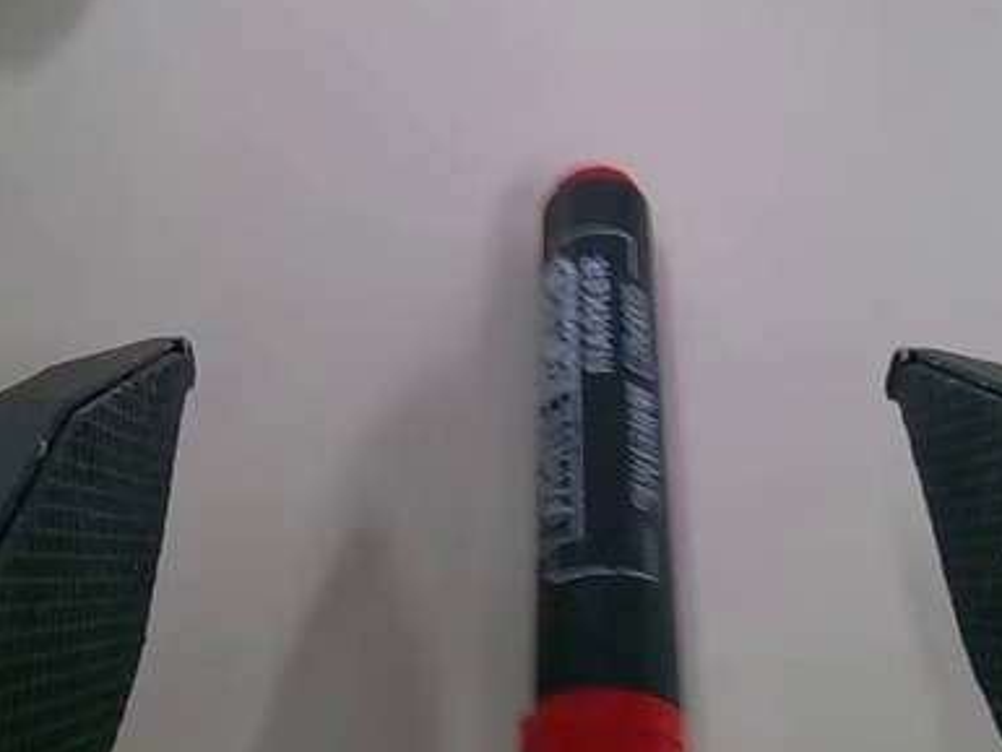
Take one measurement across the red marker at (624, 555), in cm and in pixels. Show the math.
Actual span ≈ 1.6 cm
Opposite edges: (541, 557), (671, 554)
Apparent span = √((671 - 541)² + (557 - 554)²) = 130 px
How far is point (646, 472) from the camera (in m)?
0.133
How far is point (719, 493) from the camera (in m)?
0.148
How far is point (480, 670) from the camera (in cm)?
12.7
